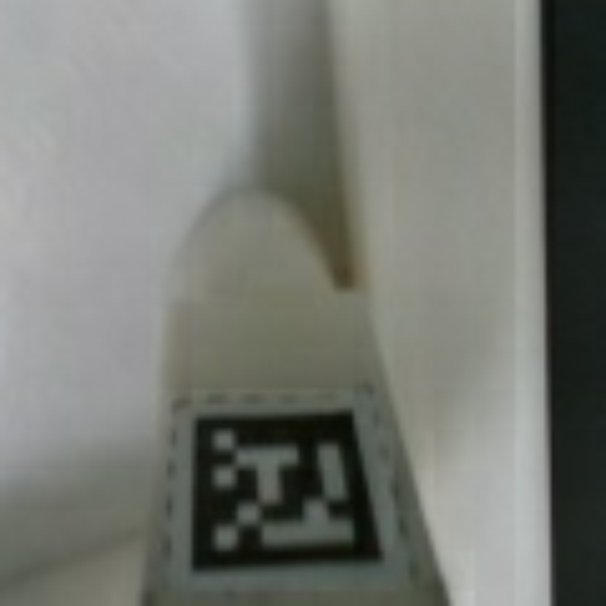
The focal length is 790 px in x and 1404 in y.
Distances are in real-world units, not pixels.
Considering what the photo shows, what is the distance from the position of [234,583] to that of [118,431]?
0.087m

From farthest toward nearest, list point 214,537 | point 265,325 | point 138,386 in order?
point 138,386
point 265,325
point 214,537

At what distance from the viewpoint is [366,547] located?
77 mm

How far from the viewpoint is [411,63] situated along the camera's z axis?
119 millimetres

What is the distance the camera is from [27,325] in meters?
0.148

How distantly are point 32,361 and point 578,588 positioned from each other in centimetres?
11.8

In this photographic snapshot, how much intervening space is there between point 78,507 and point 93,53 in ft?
0.170

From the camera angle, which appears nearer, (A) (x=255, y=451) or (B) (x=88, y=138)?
(A) (x=255, y=451)

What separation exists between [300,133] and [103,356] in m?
0.045

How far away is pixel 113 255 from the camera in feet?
0.484

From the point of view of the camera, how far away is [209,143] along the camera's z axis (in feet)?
0.478

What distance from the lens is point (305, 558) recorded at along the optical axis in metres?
0.076

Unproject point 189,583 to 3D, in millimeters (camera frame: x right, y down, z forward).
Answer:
(-11, 15, 73)

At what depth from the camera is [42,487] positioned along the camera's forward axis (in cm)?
15.5

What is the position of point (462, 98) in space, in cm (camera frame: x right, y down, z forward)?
(2.3, -1.7, 12.1)

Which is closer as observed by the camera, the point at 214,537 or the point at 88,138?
the point at 214,537

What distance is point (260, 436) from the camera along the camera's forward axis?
8.7 centimetres

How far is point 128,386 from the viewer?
0.502 ft

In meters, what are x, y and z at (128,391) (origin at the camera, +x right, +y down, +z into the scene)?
(-0.034, 0.010, 0.153)

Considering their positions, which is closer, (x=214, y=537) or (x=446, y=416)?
(x=214, y=537)

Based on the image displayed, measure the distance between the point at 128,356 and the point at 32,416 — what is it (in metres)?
0.020

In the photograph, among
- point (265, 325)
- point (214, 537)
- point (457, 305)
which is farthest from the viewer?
point (457, 305)
